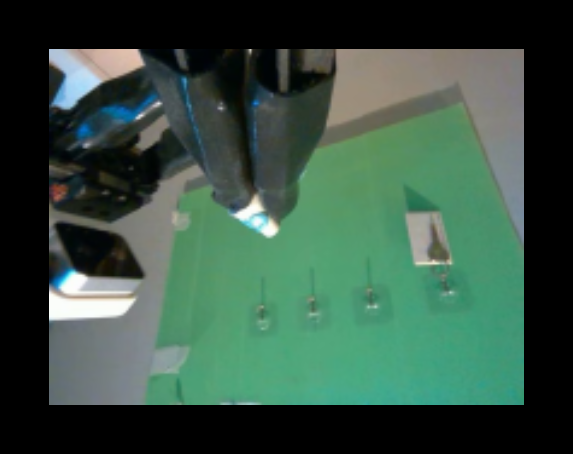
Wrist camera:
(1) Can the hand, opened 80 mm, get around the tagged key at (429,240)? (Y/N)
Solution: Y
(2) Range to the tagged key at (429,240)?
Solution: about 418 mm
